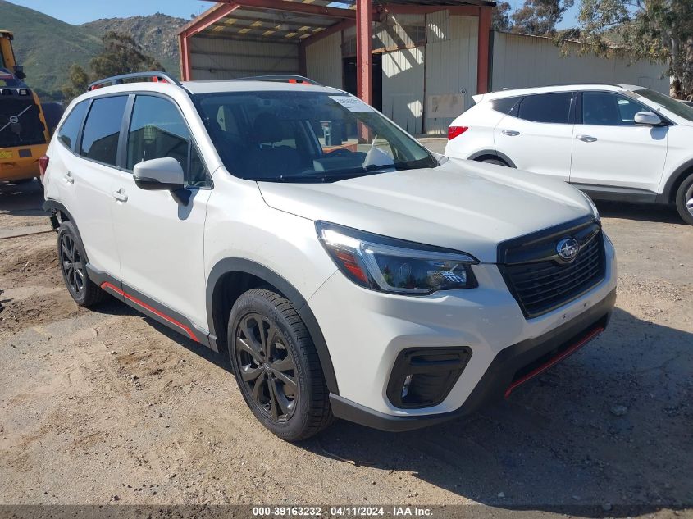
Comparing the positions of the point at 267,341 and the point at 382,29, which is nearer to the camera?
the point at 267,341

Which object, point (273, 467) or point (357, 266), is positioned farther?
point (273, 467)

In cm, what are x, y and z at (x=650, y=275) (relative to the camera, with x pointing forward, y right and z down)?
(529, 280, 14)

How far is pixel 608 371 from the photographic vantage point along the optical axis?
361 centimetres

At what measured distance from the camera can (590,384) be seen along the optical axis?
3463 millimetres

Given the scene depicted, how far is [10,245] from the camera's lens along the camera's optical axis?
24.7 feet

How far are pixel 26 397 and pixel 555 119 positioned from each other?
6.94 meters

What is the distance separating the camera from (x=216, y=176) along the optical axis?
3.10 m

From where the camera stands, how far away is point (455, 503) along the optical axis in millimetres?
2553

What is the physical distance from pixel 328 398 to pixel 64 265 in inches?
142

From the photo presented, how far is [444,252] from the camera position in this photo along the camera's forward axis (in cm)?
240

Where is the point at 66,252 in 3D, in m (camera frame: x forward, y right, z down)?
(5.08, -2.48, -0.06)

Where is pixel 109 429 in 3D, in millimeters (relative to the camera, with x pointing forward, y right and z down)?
(3238, -1337, 958)

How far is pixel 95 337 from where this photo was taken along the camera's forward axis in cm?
450

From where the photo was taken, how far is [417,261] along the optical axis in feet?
7.80

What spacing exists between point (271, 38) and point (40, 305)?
25951 millimetres

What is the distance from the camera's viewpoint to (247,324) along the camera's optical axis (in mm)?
2979

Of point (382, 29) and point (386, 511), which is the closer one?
point (386, 511)

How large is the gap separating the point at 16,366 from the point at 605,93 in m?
7.21

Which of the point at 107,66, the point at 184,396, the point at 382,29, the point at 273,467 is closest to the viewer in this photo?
the point at 273,467

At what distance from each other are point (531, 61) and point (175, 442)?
21494 millimetres

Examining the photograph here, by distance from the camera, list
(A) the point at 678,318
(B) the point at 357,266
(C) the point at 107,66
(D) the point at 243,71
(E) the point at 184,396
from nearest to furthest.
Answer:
1. (B) the point at 357,266
2. (E) the point at 184,396
3. (A) the point at 678,318
4. (D) the point at 243,71
5. (C) the point at 107,66

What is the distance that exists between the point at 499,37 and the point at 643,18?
4535 millimetres
